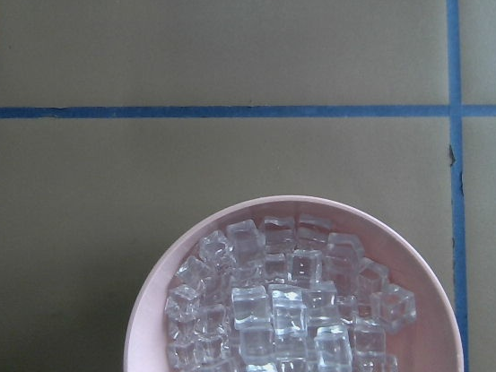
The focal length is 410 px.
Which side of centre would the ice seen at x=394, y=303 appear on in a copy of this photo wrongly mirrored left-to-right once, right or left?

left

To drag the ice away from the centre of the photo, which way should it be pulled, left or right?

right

